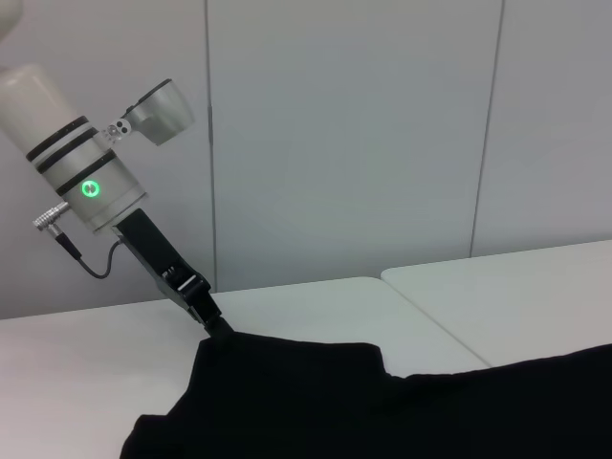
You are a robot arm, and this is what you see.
[INFO] the shirt located at x=382, y=402 camera depth: 50 cm
[INFO] camera range to pixel x=407, y=193: 82 cm
[INFO] pixel x=224, y=373 camera distance: 52 cm
[INFO] more distant: pixel x=44, y=137 or pixel x=526, y=120: pixel x=526, y=120
[INFO] pixel x=272, y=405 camera distance: 49 cm
[INFO] pixel x=545, y=185 depth: 88 cm
[INFO] Distance (the shirt located at x=382, y=402, pixel x=224, y=373): 14 cm
[INFO] pixel x=272, y=405 to pixel x=44, y=137 dist: 28 cm
